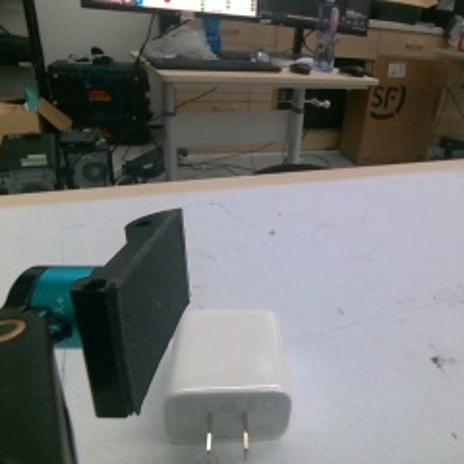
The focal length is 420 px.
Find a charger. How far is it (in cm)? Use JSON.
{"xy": [227, 401], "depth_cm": 15.0}
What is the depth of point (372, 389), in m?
0.195
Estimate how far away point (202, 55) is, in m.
1.531
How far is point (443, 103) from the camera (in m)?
2.615
